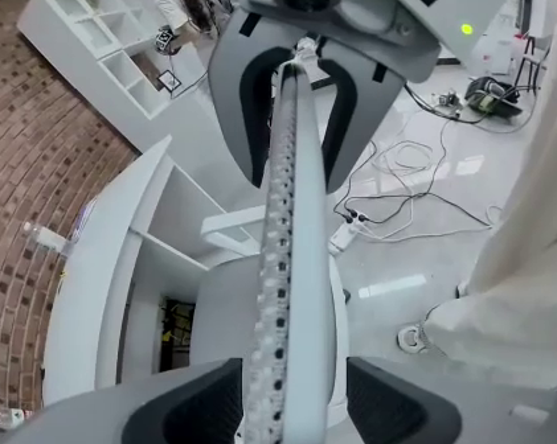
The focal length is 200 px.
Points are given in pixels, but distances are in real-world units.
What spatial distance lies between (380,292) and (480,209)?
0.707 m

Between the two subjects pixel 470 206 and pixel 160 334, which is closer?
pixel 470 206

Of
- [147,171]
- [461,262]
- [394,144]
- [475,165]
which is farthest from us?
[394,144]

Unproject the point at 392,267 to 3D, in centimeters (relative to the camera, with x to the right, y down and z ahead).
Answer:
(50.8, 19.1, 79.2)

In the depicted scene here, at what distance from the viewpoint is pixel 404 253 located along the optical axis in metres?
0.804

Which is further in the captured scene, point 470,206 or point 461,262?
point 470,206

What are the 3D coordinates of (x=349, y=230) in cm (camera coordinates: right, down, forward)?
(35.5, 3.6, 96.2)

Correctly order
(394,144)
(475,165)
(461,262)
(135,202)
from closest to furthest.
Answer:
(135,202) → (461,262) → (475,165) → (394,144)

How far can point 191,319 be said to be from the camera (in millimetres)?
1045

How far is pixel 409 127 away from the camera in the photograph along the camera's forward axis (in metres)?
1.260

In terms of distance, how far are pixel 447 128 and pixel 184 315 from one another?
7.094 ft

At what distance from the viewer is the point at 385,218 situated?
94.1cm

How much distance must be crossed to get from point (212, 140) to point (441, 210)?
1426mm

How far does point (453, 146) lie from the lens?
1.024 meters

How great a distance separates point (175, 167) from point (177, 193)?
0.446 feet

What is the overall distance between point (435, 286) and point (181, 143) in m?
1.672

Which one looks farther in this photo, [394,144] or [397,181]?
[394,144]

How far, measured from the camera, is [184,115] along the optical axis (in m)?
1.171

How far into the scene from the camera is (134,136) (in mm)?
1220

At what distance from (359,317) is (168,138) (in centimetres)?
100.7

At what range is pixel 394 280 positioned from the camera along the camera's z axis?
75.3 centimetres

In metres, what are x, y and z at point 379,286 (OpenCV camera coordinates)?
(0.437, 0.269, 0.770)

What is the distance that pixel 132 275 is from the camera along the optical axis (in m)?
0.754
